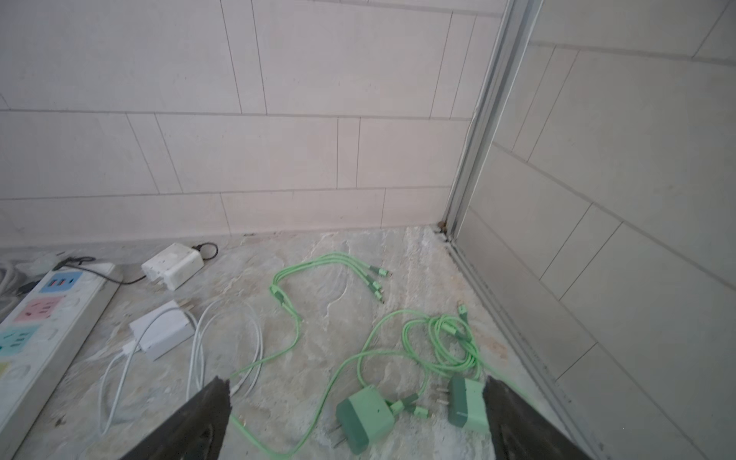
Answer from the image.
**Question:** Is the separation between the point at x=71, y=440 and the camera under 200 millimeters? (yes/no)
**Answer:** No

**Question:** Which is the more distant of the point at x=378, y=368 and the point at x=512, y=266?
**Answer:** point at x=512, y=266

**Question:** Say which is nearer to the lens: the point at x=518, y=365 or the point at x=400, y=113.
**Answer:** point at x=518, y=365

